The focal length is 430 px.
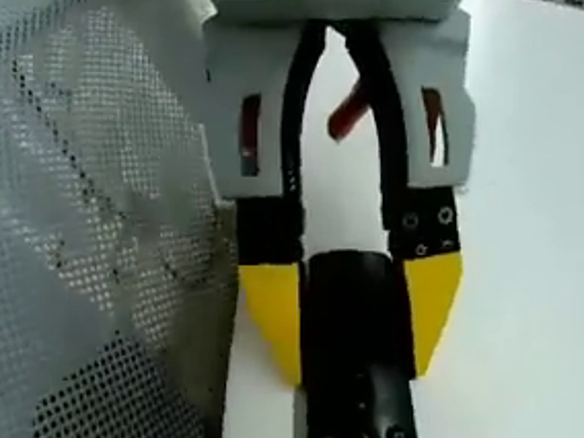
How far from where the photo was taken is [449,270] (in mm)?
148

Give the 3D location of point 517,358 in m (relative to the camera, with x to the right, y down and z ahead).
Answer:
(0.094, 0.058, 0.157)

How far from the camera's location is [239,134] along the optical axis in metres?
0.15

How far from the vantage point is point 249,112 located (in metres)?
0.15

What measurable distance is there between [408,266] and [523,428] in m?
0.08

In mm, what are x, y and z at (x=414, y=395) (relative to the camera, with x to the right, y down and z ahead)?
(46, 68, 152)

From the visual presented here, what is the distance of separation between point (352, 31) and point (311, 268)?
0.10m

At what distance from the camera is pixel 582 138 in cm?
27.7

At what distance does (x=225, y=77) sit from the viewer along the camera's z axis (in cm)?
14.9

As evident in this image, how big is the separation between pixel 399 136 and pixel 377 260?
0.07 metres

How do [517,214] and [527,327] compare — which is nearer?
[527,327]

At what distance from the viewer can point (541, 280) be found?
185 mm

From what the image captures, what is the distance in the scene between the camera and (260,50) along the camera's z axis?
0.477 feet

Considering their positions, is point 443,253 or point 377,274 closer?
point 443,253

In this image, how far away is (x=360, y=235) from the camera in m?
0.22

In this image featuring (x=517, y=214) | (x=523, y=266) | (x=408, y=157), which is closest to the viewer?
(x=408, y=157)

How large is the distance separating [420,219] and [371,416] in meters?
0.07

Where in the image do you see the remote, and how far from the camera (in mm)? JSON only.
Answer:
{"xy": [358, 393], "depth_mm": 147}
